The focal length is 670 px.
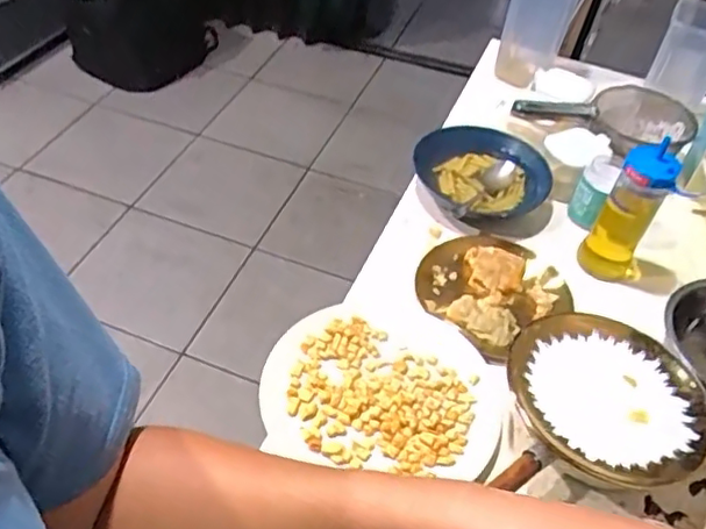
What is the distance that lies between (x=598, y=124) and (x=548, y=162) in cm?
9.2

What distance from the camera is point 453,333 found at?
0.800 metres

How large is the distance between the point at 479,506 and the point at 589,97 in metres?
0.932

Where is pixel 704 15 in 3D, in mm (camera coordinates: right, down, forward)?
(532, -377, 1050)

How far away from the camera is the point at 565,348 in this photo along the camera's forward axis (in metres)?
0.722

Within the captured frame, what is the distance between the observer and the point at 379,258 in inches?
34.46

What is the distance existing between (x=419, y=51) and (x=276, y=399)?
2.393 metres

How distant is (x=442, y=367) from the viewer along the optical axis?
758 millimetres

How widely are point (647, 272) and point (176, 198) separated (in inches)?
59.78

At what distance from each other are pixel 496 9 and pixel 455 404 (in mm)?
2282

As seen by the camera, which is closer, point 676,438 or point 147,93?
point 676,438

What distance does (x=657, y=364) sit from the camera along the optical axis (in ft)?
2.345

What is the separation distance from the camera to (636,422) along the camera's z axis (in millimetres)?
673

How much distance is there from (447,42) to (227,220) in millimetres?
1297

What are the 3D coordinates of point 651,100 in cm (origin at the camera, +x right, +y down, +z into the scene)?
(46.6, -25.5, 107.3)

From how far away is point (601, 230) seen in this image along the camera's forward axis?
2.952 feet

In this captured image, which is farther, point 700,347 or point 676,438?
point 700,347

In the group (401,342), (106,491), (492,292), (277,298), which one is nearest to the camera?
(106,491)

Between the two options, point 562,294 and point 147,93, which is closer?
point 562,294

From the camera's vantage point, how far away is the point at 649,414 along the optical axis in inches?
26.73

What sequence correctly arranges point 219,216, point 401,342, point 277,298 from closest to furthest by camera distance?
point 401,342, point 277,298, point 219,216

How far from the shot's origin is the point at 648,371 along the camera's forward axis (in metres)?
0.714

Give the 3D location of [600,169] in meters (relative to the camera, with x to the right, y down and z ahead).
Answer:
(0.345, -0.133, 0.952)
